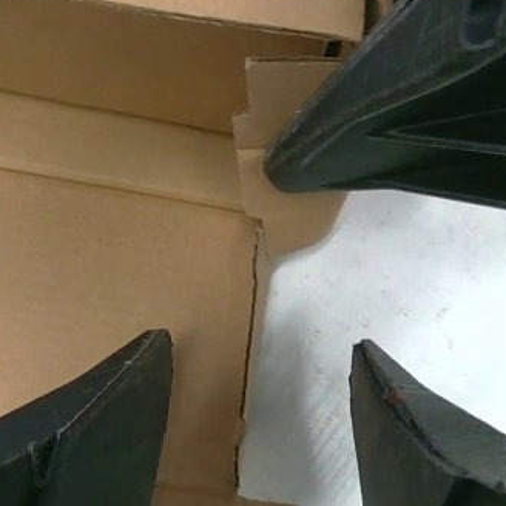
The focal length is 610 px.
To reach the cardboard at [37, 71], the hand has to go left.
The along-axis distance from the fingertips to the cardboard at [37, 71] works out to 6.3 cm.
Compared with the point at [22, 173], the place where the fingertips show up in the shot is lower.
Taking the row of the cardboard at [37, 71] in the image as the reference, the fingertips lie below it.
